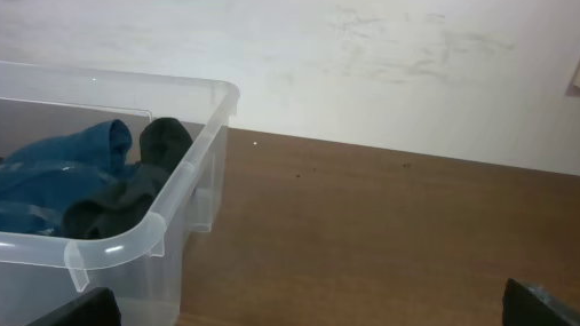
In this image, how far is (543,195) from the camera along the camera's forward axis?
1.731 ft

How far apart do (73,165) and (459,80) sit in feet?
1.707

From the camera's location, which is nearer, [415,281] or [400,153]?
[415,281]

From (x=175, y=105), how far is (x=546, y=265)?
0.437m

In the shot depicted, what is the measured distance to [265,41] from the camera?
22.75 inches

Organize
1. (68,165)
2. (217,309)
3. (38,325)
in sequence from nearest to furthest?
1. (38,325)
2. (217,309)
3. (68,165)

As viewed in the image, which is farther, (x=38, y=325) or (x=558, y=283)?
(x=558, y=283)

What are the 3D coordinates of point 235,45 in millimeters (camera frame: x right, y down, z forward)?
(-86, -184, 586)

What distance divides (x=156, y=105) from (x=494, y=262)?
0.401 m

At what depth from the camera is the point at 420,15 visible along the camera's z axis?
52.8 centimetres

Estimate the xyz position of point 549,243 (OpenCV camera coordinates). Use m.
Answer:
(0.307, 0.095, 0.428)

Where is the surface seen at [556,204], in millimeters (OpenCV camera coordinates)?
(375, 58, 511)

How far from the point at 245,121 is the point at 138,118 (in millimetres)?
247

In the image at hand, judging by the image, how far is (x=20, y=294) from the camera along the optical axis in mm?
190

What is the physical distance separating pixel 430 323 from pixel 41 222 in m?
0.326

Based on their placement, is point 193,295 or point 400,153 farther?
point 400,153

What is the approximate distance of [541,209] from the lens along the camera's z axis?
49.2 cm

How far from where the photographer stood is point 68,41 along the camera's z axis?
62.3cm

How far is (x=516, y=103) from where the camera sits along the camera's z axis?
561 mm

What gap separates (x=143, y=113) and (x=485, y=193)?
0.460 metres

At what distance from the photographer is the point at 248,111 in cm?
63.2

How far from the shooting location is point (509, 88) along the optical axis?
0.553 meters

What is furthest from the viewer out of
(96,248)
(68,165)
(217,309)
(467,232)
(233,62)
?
(233,62)
